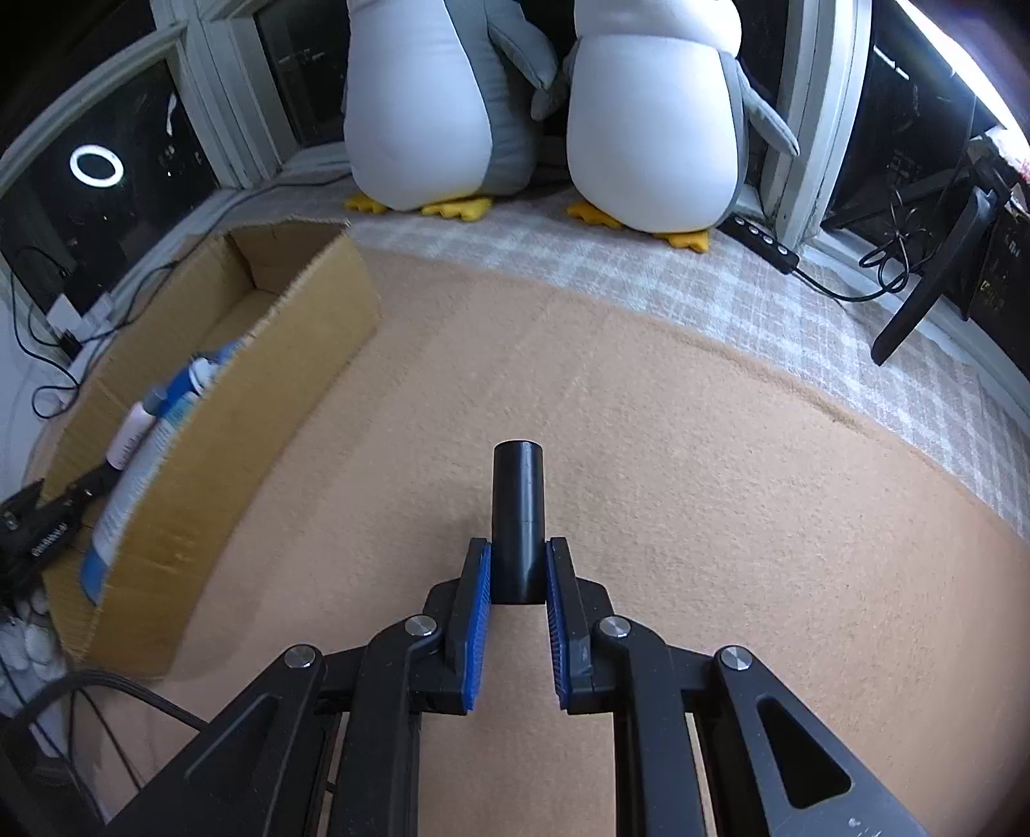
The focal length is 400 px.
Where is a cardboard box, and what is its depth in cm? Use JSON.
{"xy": [258, 380], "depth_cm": 14.5}
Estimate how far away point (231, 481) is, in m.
0.150
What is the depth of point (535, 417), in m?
0.178
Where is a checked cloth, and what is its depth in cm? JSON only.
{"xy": [773, 303], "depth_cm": 20.7}
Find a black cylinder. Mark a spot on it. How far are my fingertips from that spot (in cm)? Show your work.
Where the fingertips would meet: pixel (520, 557), depth ≈ 12.9 cm
Black cylinder: pixel (519, 490), depth ≈ 12.3 cm
Ahead = object depth − fingertip depth = 12.3 − 12.9 = -0.6 cm
Right of the fingertips ≈ 0.0 cm
Down from the fingertips ≈ -2.3 cm
Distance = √(ahead² + right² + down²) = √((-0.6)² + 0.0² + (-2.3)²) = 2.4 cm
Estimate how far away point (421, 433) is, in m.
0.179
